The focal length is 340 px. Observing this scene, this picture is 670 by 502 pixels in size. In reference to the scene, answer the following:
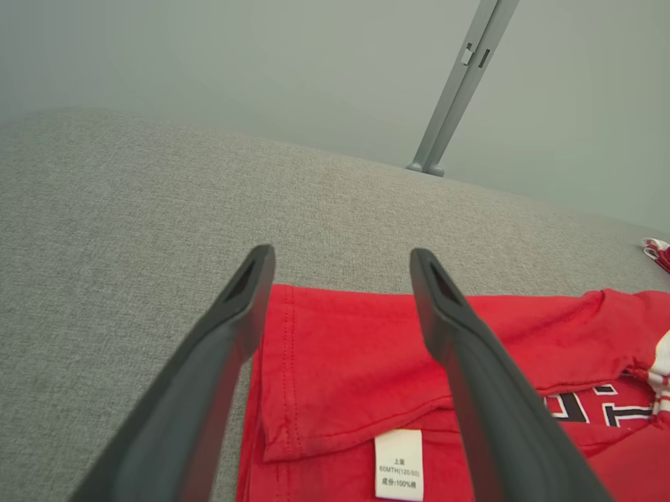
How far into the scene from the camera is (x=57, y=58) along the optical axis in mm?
591

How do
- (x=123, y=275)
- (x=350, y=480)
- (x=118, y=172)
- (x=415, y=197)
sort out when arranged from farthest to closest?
(x=415, y=197) > (x=118, y=172) > (x=123, y=275) > (x=350, y=480)

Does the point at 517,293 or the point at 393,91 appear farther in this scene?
the point at 393,91

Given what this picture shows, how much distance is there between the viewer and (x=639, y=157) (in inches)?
32.03

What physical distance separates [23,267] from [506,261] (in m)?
0.370

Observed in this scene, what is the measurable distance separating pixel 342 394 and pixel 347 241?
0.134 metres

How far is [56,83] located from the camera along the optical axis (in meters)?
0.618

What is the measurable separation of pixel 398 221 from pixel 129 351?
241mm

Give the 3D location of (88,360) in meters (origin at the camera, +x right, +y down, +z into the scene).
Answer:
(-0.124, 0.055, 0.169)

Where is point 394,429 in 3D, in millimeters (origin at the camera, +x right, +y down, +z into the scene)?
(30, 90, 174)

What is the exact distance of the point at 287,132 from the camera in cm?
73.2

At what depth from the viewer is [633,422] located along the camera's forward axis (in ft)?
0.725

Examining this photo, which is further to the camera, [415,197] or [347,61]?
[347,61]

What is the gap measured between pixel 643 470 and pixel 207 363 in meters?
0.263

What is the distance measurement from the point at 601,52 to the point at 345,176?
2.218 feet

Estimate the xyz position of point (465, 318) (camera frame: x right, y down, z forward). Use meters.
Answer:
(0.031, 0.016, 0.083)

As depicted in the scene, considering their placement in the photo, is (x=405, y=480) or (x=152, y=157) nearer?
(x=405, y=480)

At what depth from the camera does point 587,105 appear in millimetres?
731

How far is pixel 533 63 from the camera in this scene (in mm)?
675

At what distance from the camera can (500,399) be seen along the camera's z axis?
0.066m

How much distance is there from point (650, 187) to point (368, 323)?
1059 millimetres

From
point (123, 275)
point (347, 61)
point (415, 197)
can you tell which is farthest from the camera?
point (347, 61)

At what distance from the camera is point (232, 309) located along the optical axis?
0.084 meters
